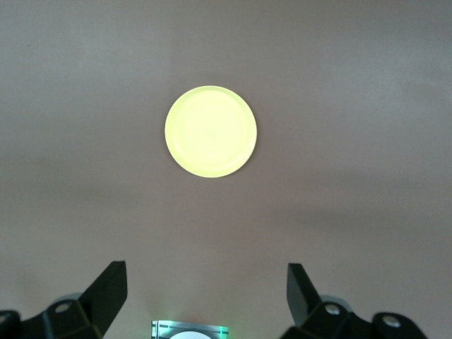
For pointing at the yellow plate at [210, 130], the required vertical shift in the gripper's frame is up.
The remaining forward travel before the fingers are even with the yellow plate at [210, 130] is 16.3 in.
